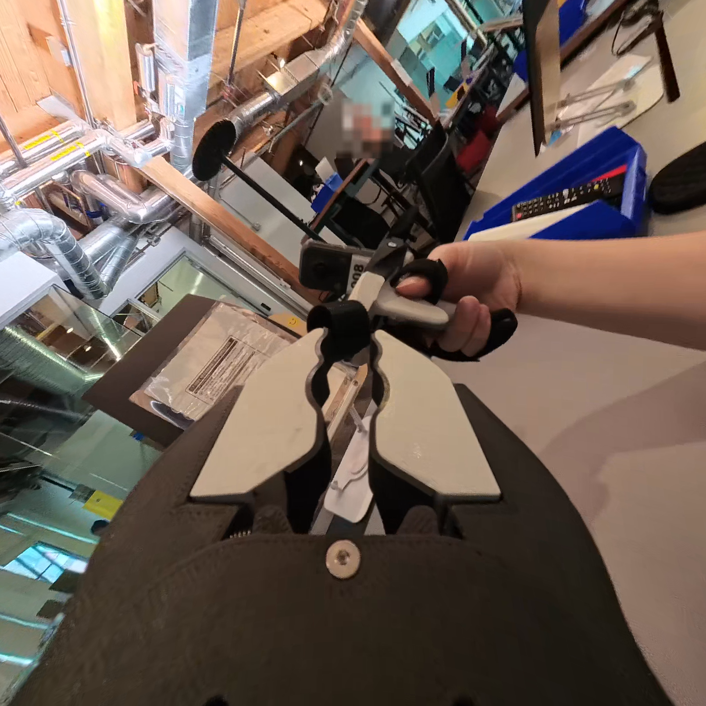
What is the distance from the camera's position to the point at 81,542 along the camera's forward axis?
194.75 inches

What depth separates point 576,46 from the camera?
4.260 feet

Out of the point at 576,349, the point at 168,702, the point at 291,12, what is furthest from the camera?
the point at 291,12

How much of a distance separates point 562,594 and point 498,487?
0.019m

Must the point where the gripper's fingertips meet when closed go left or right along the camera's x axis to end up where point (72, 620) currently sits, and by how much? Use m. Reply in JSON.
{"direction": "left", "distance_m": 0.042}

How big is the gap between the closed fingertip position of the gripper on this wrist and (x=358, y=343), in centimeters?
0.6

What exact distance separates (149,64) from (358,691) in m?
3.473

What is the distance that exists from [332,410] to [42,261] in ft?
11.530

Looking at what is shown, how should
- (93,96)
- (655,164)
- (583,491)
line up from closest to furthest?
1. (583,491)
2. (655,164)
3. (93,96)

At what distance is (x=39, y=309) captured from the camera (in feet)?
9.294

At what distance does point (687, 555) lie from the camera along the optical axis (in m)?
0.223

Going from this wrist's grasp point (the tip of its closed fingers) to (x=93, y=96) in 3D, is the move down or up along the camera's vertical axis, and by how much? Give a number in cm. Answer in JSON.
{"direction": "up", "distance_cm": 198.3}

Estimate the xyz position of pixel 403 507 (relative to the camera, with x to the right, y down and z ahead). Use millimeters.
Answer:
(12, 37, 71)

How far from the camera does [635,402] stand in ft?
1.016

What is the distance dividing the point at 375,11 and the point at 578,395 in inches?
284.57

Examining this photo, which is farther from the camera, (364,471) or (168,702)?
(364,471)

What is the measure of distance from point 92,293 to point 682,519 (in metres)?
3.893

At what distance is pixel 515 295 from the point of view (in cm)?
23.3

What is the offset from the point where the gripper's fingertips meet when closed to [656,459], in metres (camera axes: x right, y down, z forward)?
(0.278, 0.106, 0.126)

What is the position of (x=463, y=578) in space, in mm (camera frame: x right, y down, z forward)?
(18, 36, 47)

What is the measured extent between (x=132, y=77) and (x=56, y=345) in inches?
132.11

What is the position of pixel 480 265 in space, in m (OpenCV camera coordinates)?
(0.097, -0.066, 0.224)

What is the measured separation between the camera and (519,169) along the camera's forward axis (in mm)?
1041

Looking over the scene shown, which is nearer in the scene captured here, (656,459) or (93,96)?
(656,459)

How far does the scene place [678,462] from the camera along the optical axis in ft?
0.846

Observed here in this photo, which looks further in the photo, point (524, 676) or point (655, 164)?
point (655, 164)

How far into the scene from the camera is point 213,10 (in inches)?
83.97
